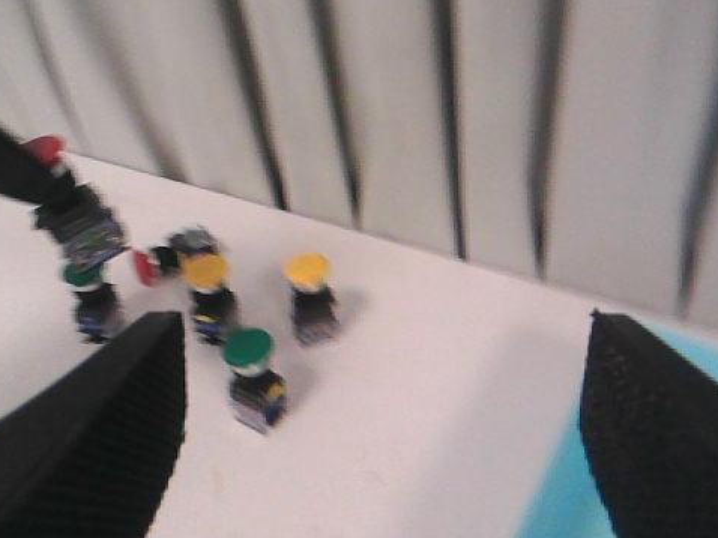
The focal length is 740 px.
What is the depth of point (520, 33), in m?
0.58
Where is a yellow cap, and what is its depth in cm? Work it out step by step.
Pixel: (307, 271)
Opposite edges: (284, 269), (328, 269)
Size in pixels = 328 - 284 = 44 px
Real size ≈ 3.8 cm
Depth = focal length × real size / size in pixels = 740 × 3.8 / 44 = 63.9 cm
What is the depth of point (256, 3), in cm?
67.3
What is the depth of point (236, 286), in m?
0.74
